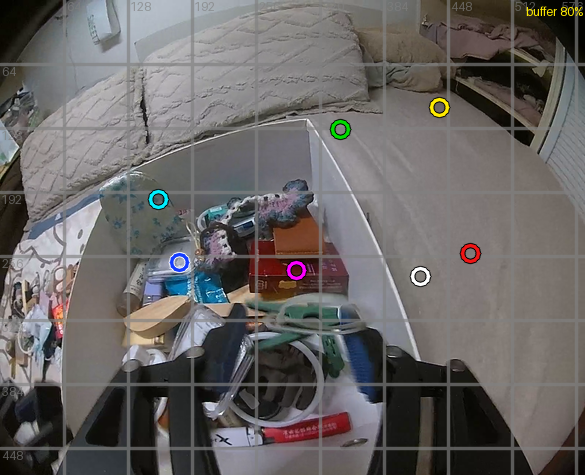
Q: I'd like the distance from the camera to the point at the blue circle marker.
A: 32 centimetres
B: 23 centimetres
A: B
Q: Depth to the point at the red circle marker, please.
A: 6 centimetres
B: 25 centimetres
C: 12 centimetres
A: B
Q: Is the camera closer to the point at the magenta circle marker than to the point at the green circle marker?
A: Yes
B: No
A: A
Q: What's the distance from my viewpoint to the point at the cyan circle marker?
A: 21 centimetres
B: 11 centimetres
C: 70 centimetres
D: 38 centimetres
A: A
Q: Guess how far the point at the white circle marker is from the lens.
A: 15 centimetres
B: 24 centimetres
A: B
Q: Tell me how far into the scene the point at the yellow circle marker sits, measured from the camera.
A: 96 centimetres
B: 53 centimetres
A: B
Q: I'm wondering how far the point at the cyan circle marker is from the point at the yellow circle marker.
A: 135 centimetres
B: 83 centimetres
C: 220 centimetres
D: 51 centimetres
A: B
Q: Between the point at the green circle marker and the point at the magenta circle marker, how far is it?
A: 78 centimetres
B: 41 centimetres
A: B
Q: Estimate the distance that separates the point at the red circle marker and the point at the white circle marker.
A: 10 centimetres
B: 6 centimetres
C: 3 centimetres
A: A
